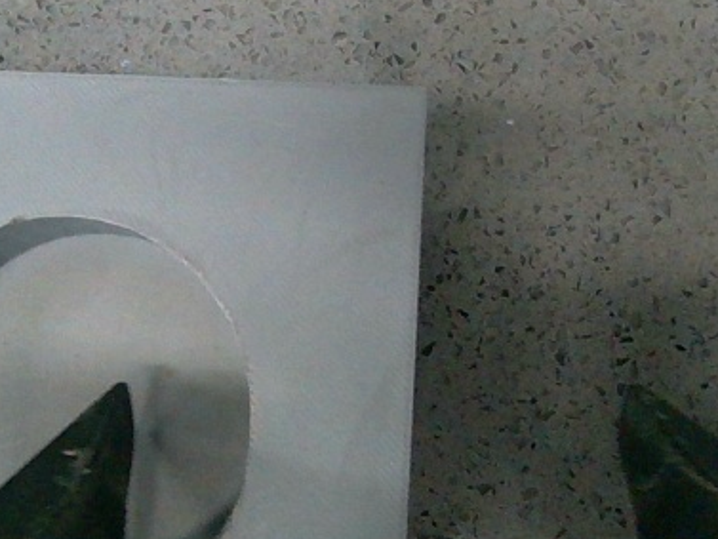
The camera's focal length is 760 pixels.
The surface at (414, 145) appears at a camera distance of 9.8 cm.
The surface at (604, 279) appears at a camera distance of 17.3 cm.
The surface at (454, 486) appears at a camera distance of 16.8 cm.
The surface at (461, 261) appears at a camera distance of 17.3 cm.
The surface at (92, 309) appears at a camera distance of 10.3 cm.
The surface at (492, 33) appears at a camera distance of 17.9 cm.
